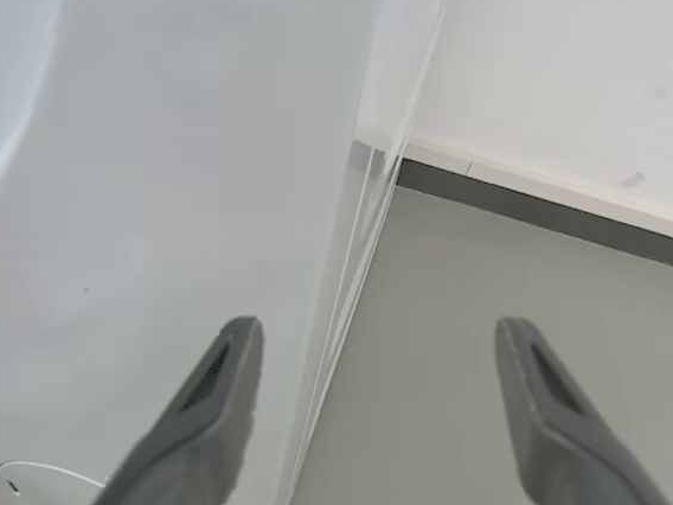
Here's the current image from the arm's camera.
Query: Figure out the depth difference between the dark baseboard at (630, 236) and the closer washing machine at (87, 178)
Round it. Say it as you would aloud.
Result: Sixty-one centimetres.
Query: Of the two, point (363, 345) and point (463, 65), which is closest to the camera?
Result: Point (363, 345).
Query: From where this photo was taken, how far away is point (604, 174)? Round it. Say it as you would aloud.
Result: Seventy-six centimetres.
